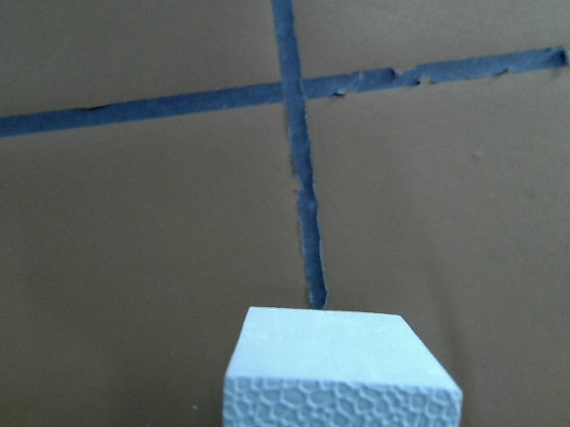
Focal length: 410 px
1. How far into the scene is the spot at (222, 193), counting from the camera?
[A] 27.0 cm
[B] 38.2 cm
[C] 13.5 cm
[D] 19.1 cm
[D]
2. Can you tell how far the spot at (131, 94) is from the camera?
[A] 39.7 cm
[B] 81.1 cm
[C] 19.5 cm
[C]
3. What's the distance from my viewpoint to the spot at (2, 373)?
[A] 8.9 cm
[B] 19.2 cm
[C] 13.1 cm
[B]
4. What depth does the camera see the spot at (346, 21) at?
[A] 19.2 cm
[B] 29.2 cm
[A]
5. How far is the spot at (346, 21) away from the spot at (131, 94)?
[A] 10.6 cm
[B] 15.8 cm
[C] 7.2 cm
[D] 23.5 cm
[A]
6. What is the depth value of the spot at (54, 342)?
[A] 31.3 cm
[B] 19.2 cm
[B]
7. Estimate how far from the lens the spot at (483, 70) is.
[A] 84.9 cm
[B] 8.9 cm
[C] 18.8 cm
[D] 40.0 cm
[C]
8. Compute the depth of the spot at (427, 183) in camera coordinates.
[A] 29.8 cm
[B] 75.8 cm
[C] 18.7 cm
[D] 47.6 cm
[C]
